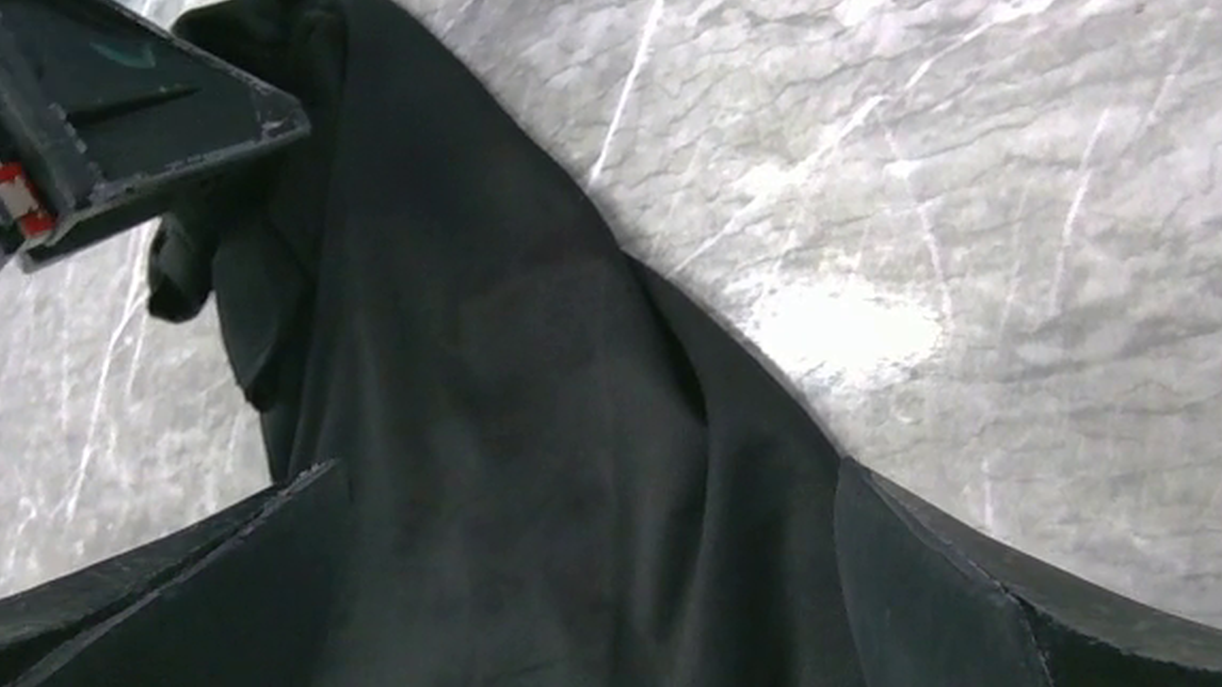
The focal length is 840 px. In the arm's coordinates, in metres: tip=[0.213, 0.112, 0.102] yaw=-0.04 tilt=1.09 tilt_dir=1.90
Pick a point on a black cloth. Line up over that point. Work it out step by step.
Black cloth: pixel (589, 681)
Going straight down, the gripper lands at: (795, 478)
Offset right in the image ≈ -0.068 m
Offset up in the image ≈ -0.062 m
Image right, in the arm's axes = (cos(yaw), sin(yaw)) = (cos(-0.04), sin(-0.04)) = (0.999, -0.040)
Image up, in the arm's axes = (-sin(yaw), cos(yaw)) = (0.040, 0.999)
Move = offset right × image right + offset up × image up = -0.068 × (0.999, -0.040) + (-0.062) × (0.040, 0.999) = (-0.070, -0.059) m
Goal = tip + move = (0.213, 0.112) + (-0.070, -0.059) = (0.143, 0.053) m
Length of the move = √((-0.070)² + (-0.059)²) = 0.092 m
Lined up already (within 0.02 m)? 0.092 ≥ 0.02, so no
